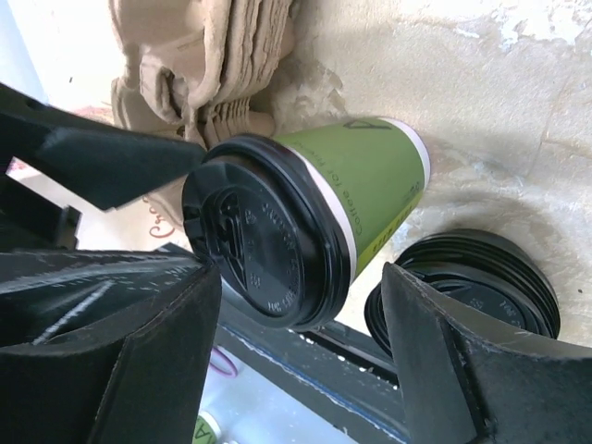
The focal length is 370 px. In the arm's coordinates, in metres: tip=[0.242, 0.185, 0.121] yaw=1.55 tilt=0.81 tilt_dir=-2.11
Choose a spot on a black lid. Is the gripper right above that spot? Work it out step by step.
Black lid: pixel (268, 245)
Going straight down, the gripper lands at: (299, 271)
Gap right in the picture ≈ -0.010 m
Gap up in the picture ≈ 0.012 m
Picture right, in the arm's axes = (cos(yaw), sin(yaw)) = (cos(1.55), sin(1.55)) = (0.021, 1.000)
Picture up, in the arm's axes = (-sin(yaw), cos(yaw)) = (-1.000, 0.021)
Move = gap right · picture right + gap up · picture up = -0.010 · (0.021, 1.000) + 0.012 · (-1.000, 0.021) = (-0.012, -0.010) m
New position = tip + move = (0.242, 0.185) + (-0.012, -0.010) = (0.230, 0.175) m
Length of the move = √((-0.012)² + (-0.010)²) = 0.016 m
Lined up (within 0.02 m)? 0.016 < 0.02, so yes
